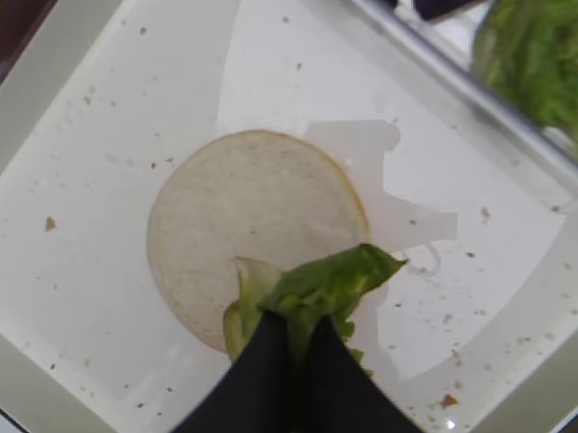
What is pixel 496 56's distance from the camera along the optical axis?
0.607ft

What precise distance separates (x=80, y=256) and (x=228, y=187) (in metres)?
0.081

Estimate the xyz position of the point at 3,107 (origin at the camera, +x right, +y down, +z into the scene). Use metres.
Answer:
(-0.119, -0.046, 0.211)

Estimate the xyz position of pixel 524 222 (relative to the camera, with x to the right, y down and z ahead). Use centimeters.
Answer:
(9.8, 0.2, 20.6)

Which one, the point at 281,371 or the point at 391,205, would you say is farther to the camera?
the point at 391,205

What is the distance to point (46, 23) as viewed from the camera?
201 mm

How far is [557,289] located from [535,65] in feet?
0.308

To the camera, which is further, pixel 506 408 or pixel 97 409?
pixel 97 409

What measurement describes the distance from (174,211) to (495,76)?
0.453 feet

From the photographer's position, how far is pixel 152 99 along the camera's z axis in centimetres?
21.9

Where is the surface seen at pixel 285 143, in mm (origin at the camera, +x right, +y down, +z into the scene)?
(-1, -30, 203)

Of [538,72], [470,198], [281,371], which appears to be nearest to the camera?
[281,371]

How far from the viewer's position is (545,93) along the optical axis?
17.1cm

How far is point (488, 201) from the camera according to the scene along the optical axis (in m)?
0.206

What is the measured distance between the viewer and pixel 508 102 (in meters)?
0.183

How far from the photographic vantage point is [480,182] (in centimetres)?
20.6

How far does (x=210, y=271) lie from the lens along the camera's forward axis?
21.3 centimetres

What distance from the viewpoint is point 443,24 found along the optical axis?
0.654ft

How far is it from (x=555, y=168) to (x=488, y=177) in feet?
0.085

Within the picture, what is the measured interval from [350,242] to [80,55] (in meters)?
0.142

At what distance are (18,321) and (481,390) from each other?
0.216 metres

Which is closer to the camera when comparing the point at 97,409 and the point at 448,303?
the point at 448,303

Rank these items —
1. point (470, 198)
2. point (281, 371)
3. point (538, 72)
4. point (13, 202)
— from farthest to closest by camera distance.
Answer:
point (13, 202), point (470, 198), point (538, 72), point (281, 371)
